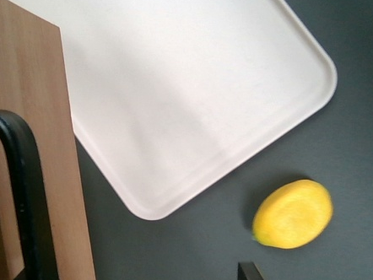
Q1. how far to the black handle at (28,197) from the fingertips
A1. 6.4 cm.

